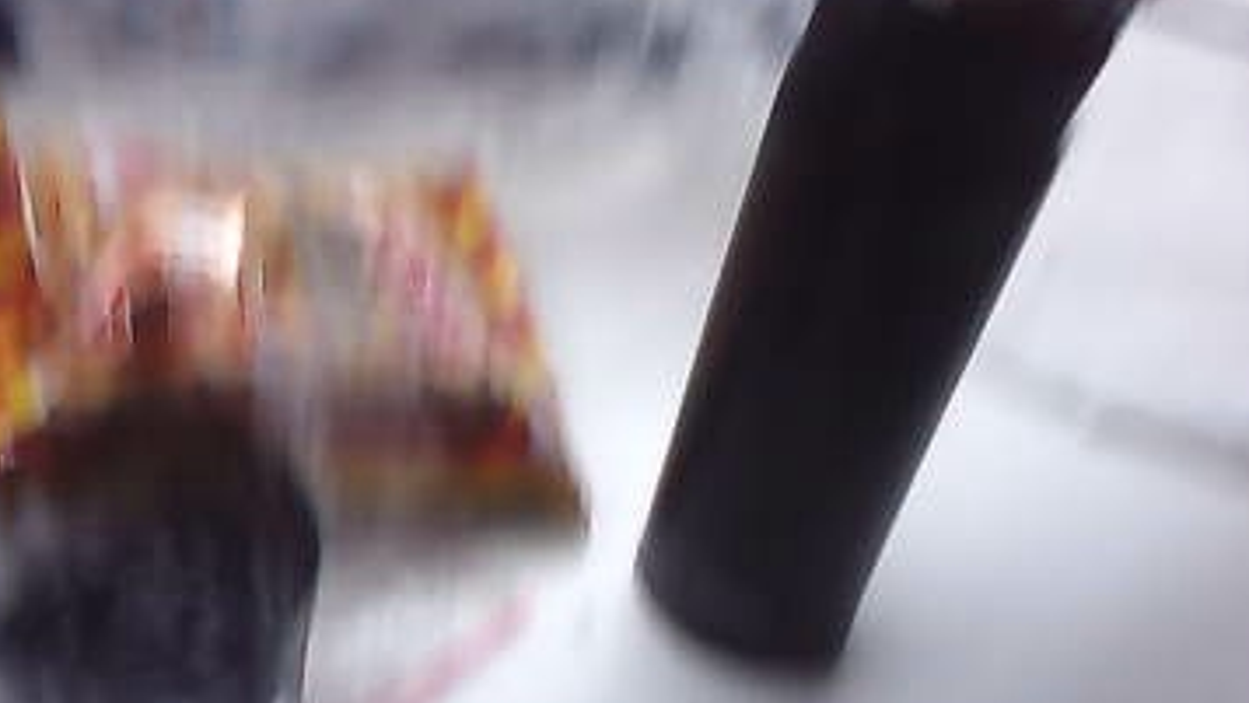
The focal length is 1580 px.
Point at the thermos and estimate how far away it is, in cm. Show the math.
Location: (862, 309)
Edge pixels: (757, 153), (1007, 279)
Apparent size = sqrt((1007 - 757)^2 + (279 - 153)^2) = 280 px
Actual size ≈ 6.3 cm
Depth = focal length * actual size / apparent size = 1580 * 6.3 / 280 = 35.5 cm
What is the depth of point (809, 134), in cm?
34.6
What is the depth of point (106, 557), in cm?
37.0
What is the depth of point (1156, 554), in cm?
49.6
